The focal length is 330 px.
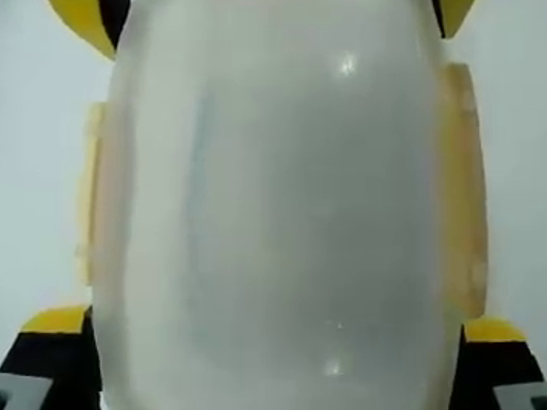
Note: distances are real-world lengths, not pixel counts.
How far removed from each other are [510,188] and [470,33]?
0.085 m

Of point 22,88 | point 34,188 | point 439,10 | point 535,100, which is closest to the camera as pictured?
point 439,10

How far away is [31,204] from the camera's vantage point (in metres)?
0.206

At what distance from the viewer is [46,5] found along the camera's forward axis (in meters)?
0.240

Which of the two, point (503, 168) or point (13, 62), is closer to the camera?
point (503, 168)

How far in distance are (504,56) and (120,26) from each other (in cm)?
18.2

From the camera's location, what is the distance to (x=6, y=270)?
21.3 centimetres

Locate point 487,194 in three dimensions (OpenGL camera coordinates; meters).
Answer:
(0.099, 0.002, -0.129)

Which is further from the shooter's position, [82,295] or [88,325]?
[82,295]

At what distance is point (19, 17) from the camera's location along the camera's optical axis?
0.852 ft

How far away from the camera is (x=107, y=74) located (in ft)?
0.641

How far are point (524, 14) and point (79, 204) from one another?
0.305 metres

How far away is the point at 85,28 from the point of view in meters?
0.085

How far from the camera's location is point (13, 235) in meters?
0.213

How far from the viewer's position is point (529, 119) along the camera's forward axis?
4.88 inches

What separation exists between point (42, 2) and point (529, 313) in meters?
0.493

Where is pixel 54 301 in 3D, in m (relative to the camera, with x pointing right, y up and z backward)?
(-0.158, -0.075, -0.192)

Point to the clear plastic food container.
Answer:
(284, 227)
